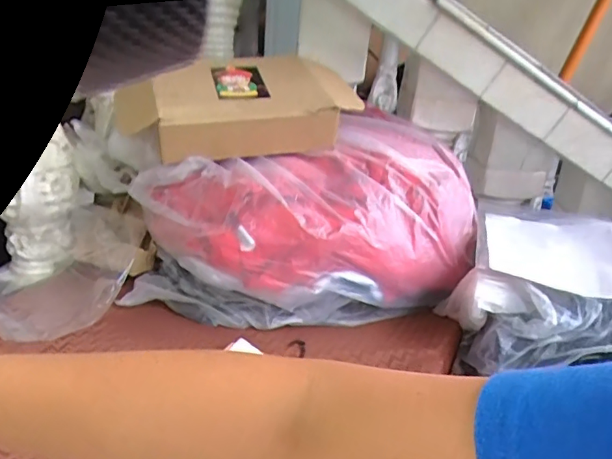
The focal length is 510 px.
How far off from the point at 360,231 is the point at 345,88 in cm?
29.5

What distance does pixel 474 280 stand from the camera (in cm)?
69.8

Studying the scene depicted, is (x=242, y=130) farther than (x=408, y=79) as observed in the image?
No

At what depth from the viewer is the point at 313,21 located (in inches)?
35.50

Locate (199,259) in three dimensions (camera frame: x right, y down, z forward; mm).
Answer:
(-142, 41, 679)

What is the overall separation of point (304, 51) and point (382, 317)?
504mm

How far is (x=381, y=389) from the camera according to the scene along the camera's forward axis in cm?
24.1

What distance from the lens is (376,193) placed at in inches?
29.14

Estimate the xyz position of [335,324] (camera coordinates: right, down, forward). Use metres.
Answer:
(0.044, 0.143, 0.765)

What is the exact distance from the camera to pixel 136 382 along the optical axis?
0.852 feet

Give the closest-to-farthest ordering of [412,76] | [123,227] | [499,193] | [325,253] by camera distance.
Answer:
[325,253] < [123,227] < [412,76] < [499,193]

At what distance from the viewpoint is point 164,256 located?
30.46 inches

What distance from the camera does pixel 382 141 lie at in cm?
82.7

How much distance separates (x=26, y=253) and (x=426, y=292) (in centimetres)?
65.4

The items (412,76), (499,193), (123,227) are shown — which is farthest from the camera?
(499,193)

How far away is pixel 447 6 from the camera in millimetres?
947

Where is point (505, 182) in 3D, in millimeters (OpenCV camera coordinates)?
(415, -98, 1057)

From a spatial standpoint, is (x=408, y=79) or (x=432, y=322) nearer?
(x=432, y=322)

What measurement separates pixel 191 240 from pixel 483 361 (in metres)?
0.44

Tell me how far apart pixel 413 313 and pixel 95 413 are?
612 millimetres

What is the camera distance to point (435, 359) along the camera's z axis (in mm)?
752

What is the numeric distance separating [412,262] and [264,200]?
0.808 feet

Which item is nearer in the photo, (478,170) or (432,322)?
(432,322)
